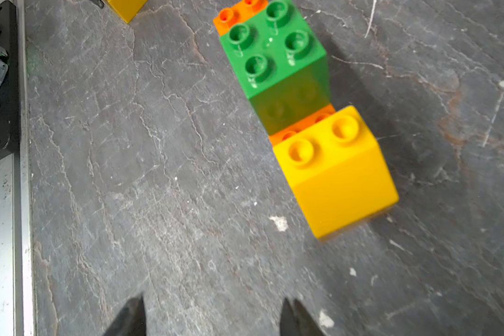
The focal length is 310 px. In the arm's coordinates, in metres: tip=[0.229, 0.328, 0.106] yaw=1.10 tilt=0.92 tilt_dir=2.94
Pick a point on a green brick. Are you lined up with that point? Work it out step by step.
Green brick: at (275, 54)
Where the gripper would land if lowered vertically: (274, 299)
Error right in the image: about 0.023 m
Error up in the image: about 0.081 m
Image right, in the arm's axes = (cos(yaw), sin(yaw)) = (cos(1.10), sin(1.10)) = (0.454, 0.891)
Image up, in the arm's axes = (-sin(yaw), cos(yaw)) = (-0.891, 0.454)
Move = error right * image right + error up * image up = 0.023 * (0.454, 0.891) + 0.081 * (-0.891, 0.454) = (-0.062, 0.057) m
Goal = tip + move = (0.229, 0.328) + (-0.062, 0.057) = (0.167, 0.385) m
Distance to move = sqrt((-0.062)^2 + 0.057^2) = 0.084 m
Lined up (within 0.02 m)? 0.084 >= 0.02, so no
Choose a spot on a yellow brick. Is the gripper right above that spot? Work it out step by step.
Yellow brick: at (336, 169)
Where the gripper would land if lowered vertically: (274, 299)
Error right in the image: about 0.039 m
Error up in the image: about 0.041 m
Image right, in the arm's axes = (cos(yaw), sin(yaw)) = (cos(1.10), sin(1.10)) = (0.454, 0.891)
Image up, in the arm's axes = (-sin(yaw), cos(yaw)) = (-0.891, 0.454)
Move = error right * image right + error up * image up = 0.039 * (0.454, 0.891) + 0.041 * (-0.891, 0.454) = (-0.019, 0.053) m
Goal = tip + move = (0.229, 0.328) + (-0.019, 0.053) = (0.210, 0.381) m
Distance to move = sqrt((-0.019)^2 + 0.053^2) = 0.056 m
Lined up (within 0.02 m)? 0.056 >= 0.02, so no
